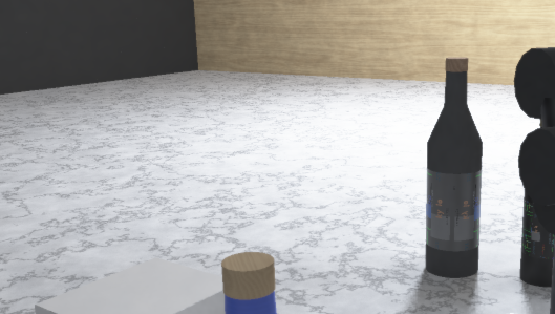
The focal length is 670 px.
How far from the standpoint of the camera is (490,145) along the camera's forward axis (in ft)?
5.775

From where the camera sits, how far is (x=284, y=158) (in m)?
1.705

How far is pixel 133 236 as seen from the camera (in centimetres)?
115.4

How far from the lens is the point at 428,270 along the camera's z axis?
3.077 feet

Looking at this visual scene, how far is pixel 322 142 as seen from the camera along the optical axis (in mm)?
1885

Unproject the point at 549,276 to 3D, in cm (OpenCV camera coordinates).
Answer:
(36.3, 16.0, 86.2)

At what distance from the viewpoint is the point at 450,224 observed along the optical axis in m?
0.896

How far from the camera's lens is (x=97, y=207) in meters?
1.339

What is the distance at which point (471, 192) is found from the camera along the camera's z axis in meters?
0.888

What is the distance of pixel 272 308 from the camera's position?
0.382 metres
